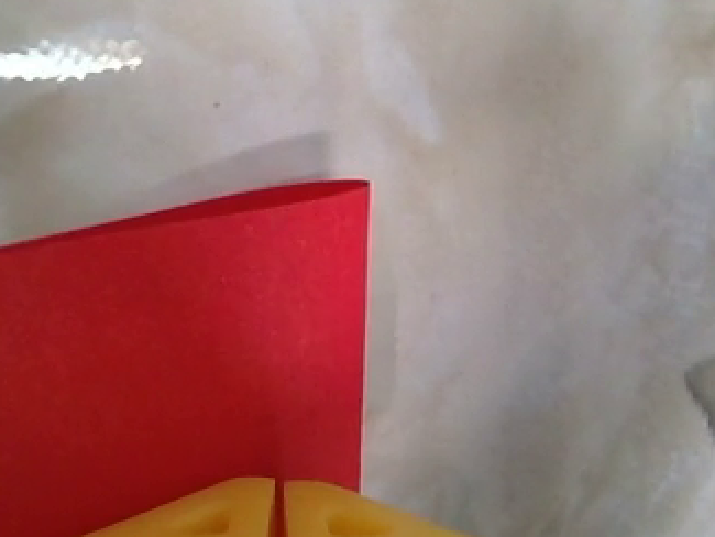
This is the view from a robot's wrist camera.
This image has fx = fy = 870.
### please estimate depth for the point at [394, 181]
Roughly 10.4 centimeters.

### Looking at this photo, what's the depth of the point at [254, 403]?
Depth: 9.0 centimeters.

### distance camera the point at [265, 214]
It's 8.5 centimeters away.

### From the camera's point of view, how much farther is the point at [678, 370] than the point at [289, 516]?
by 10.0 centimeters

